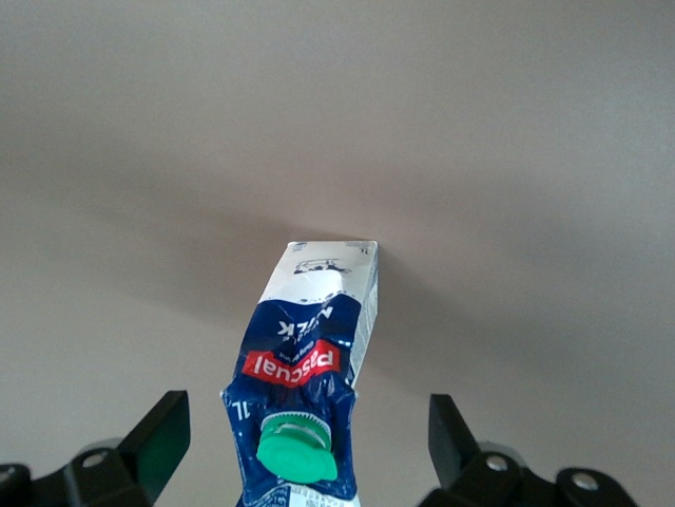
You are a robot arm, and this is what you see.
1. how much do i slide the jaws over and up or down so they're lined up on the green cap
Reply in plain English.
0.8 centimetres left and 1.9 centimetres down to line up with the green cap.
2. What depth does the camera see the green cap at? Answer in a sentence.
It's 16.5 centimetres away.
